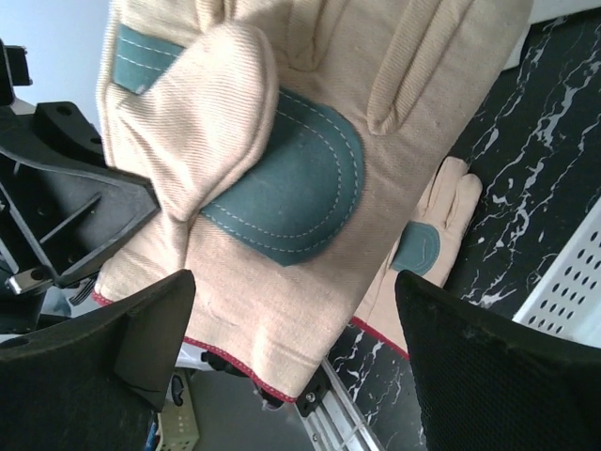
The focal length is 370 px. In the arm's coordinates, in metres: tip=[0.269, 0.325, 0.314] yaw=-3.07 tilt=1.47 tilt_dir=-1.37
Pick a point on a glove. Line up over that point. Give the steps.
Glove: at (426, 249)
Spot straight below the gripper: (297, 278)
Error right in the image ≈ -0.097 m, after correcting for the viewing angle (in raw pixels, the point is right of the landing spot)
Error up in the image ≈ 0.145 m
Image right, in the arm's axes = (cos(yaw), sin(yaw)) = (cos(-3.07), sin(-3.07)) = (-0.997, -0.072)
Image up, in the arm's axes = (-sin(yaw), cos(yaw)) = (0.072, -0.997)
Move = error right × image right + error up × image up = -0.097 × (-0.997, -0.072) + 0.145 × (0.072, -0.997) = (0.107, -0.138) m
New position = tip + move = (0.269, 0.325) + (0.107, -0.138) = (0.376, 0.187) m
Distance to move = √(0.107² + (-0.138)²) = 0.175 m
Lined up before the move (within 0.02 m)? 0.175 ≥ 0.02, so no
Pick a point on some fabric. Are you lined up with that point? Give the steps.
Fabric: at (406, 69)
Spot straight below the gripper: (297, 278)
Error right in the image ≈ 0.073 m
Error up in the image ≈ 0.040 m
Image right, in the arm's axes = (cos(yaw), sin(yaw)) = (cos(-3.07), sin(-3.07)) = (-0.997, -0.072)
Image up, in the arm's axes = (-sin(yaw), cos(yaw)) = (0.072, -0.997)
Move = error right × image right + error up × image up = 0.073 × (-0.997, -0.072) + 0.040 × (0.072, -0.997) = (-0.070, -0.045) m
New position = tip + move = (0.269, 0.325) + (-0.070, -0.045) = (0.199, 0.280) m
Distance to move = √((-0.070)² + (-0.045)²) = 0.083 m
Lined up (within 0.02 m)? 0.083 ≥ 0.02, so no
